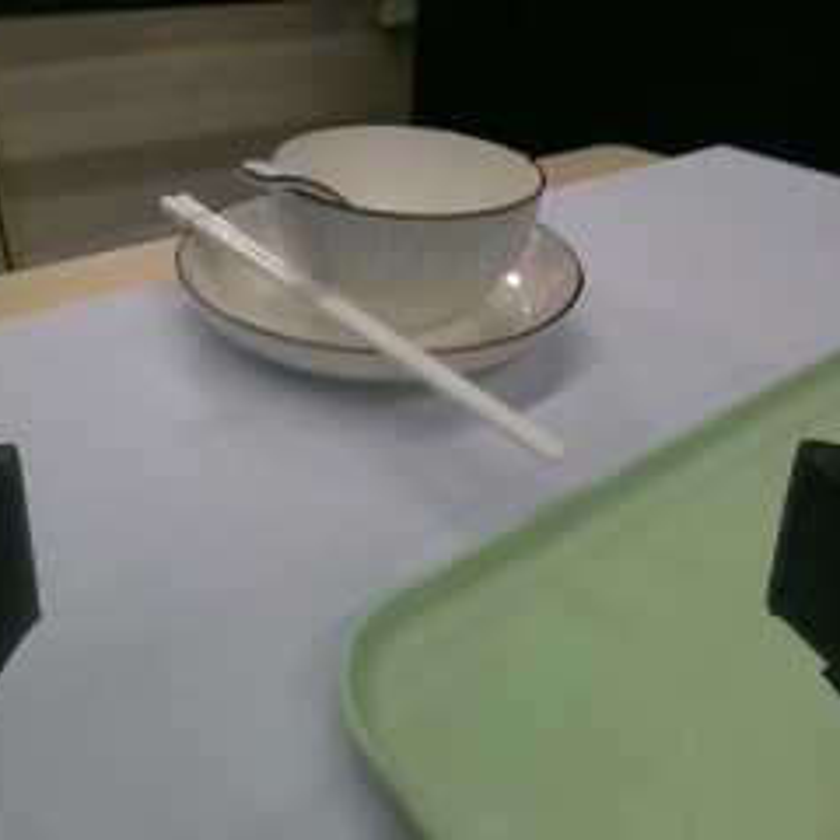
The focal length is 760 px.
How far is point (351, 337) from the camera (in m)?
0.330
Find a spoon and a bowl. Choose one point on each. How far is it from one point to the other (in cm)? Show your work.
Spoon: pixel (271, 176), depth ≈ 25.8 cm
Bowl: pixel (414, 250), depth ≈ 28.0 cm
Offset in the image plane ≈ 5.5 cm
Depth offset = 28.0 − 25.8 = 2.2 cm
Straight-line distance = √(offset in the image plane² + depth offset²) = √(5.5² + 2.2²) = 5.9 cm
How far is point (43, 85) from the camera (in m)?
1.353
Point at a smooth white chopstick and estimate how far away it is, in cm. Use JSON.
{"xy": [369, 323], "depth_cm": 28.0}
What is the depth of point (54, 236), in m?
1.506
